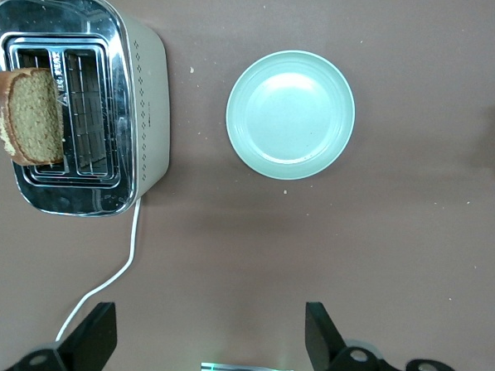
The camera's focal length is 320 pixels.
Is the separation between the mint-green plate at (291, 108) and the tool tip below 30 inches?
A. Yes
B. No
A.
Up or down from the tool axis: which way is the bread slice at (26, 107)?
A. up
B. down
A.
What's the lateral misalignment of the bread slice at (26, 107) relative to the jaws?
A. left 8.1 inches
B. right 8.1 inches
A.
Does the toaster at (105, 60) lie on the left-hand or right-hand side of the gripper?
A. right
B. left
B.
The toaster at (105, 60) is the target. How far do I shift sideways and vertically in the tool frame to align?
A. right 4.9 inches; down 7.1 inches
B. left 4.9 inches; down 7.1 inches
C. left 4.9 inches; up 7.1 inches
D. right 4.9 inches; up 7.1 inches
C.
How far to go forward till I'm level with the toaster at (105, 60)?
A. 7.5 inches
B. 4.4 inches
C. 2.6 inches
A.
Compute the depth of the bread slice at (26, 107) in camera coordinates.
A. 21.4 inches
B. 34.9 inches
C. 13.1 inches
C.
